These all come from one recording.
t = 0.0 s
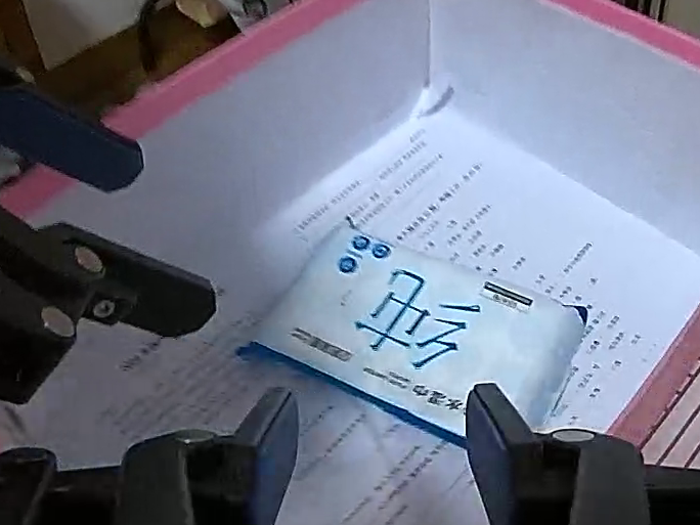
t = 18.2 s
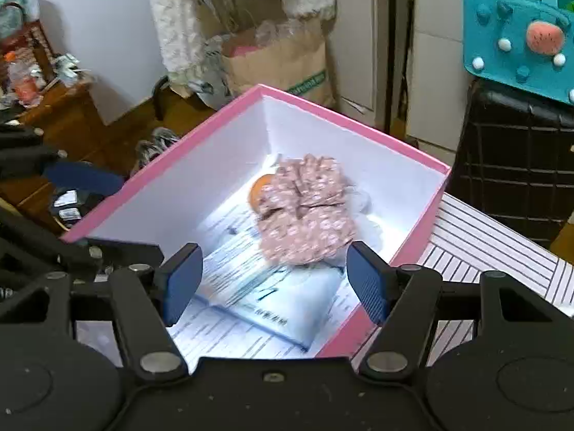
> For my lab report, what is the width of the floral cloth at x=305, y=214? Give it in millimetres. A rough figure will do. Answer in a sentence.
The floral cloth at x=305, y=214 is roughly 78 millimeters across.
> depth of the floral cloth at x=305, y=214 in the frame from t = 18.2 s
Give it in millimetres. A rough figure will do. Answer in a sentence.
The z-distance from the camera to the floral cloth at x=305, y=214 in the frame from t = 18.2 s is 295 millimeters.
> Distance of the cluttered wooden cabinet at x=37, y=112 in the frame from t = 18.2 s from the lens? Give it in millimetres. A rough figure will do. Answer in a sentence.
The cluttered wooden cabinet at x=37, y=112 in the frame from t = 18.2 s is at a depth of 887 millimeters.
